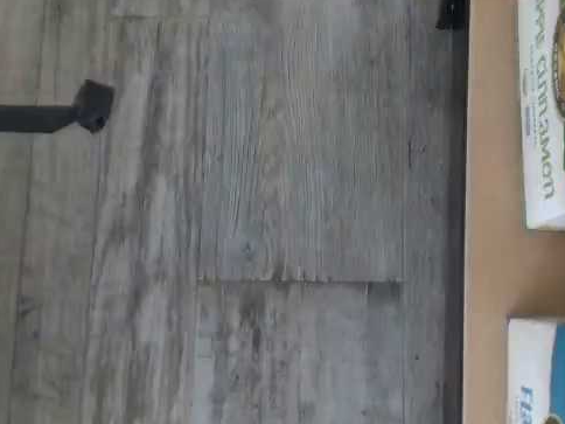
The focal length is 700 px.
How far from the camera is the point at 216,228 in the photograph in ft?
1.509

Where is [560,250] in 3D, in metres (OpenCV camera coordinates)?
(0.145, 0.020, 0.360)

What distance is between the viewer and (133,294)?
1.510ft

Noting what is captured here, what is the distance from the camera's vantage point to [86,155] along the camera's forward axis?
478 mm

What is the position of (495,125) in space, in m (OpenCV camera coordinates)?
(0.114, -0.046, 0.372)

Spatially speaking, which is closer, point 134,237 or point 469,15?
point 469,15

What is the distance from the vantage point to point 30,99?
489 mm

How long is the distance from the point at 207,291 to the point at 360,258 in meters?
0.100

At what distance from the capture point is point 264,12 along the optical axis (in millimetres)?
479

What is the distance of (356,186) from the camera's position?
1.493 ft

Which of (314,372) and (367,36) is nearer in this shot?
(314,372)

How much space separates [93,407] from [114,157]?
0.527 ft

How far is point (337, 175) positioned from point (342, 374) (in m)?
0.127

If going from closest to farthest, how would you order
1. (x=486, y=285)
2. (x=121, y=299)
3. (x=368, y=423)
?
(x=486, y=285) < (x=368, y=423) < (x=121, y=299)

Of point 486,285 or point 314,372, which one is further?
point 314,372

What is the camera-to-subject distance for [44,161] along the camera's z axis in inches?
18.95

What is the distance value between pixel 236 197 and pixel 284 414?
0.460 feet

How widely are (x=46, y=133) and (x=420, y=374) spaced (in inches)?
11.50

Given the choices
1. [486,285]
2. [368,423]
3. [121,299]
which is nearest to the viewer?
[486,285]

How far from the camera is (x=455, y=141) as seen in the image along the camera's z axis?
17.79 inches

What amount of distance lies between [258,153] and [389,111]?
0.297ft

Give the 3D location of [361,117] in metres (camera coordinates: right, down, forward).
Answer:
(0.052, -0.062, 0.462)

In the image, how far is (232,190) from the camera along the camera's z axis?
1.518 ft
